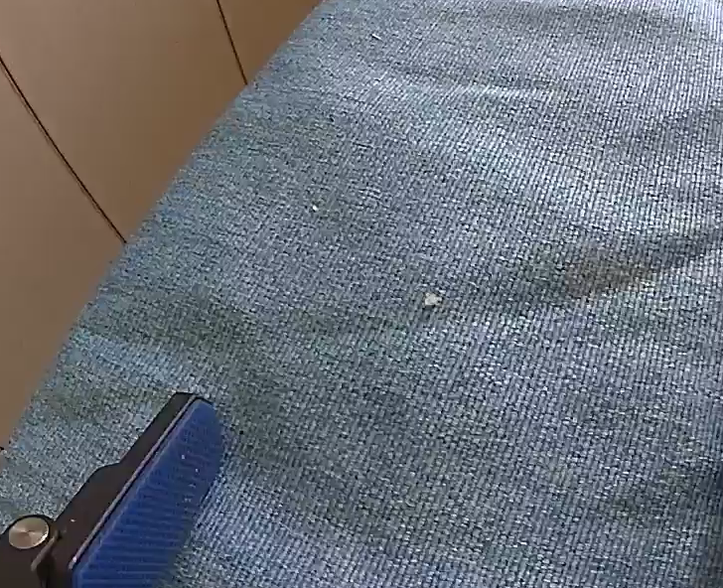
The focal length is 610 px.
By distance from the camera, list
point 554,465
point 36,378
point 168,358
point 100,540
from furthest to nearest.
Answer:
point 36,378 → point 168,358 → point 554,465 → point 100,540

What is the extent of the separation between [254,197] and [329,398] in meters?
0.06

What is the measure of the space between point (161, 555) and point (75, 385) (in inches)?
2.02

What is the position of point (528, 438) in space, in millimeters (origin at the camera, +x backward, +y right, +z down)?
(-109, 30, 28)

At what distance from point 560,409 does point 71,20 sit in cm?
81.9

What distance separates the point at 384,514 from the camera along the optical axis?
0.11 meters

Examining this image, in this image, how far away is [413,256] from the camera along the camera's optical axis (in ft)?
0.44

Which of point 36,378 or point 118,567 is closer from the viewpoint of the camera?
point 118,567

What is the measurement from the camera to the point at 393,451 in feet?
0.37

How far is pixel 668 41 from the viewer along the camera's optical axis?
0.513 feet

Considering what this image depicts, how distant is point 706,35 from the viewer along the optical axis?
0.511 ft

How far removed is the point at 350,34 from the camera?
0.17m

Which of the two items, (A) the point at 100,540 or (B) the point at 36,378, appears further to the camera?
(B) the point at 36,378

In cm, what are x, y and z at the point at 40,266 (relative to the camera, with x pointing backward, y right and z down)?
(-79.8, -46.9, -2.6)

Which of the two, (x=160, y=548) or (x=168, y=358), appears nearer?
(x=160, y=548)

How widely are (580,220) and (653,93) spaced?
0.168 feet

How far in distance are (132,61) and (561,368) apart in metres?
0.89

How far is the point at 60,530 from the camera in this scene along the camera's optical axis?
8.0 centimetres

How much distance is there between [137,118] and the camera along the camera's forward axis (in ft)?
2.91

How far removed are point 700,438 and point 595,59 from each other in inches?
4.37

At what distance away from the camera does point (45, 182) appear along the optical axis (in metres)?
0.76

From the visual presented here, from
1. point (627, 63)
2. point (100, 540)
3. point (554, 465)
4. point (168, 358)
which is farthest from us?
point (627, 63)

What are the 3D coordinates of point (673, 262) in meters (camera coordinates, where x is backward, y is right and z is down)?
(-0.122, 0.068, -0.006)
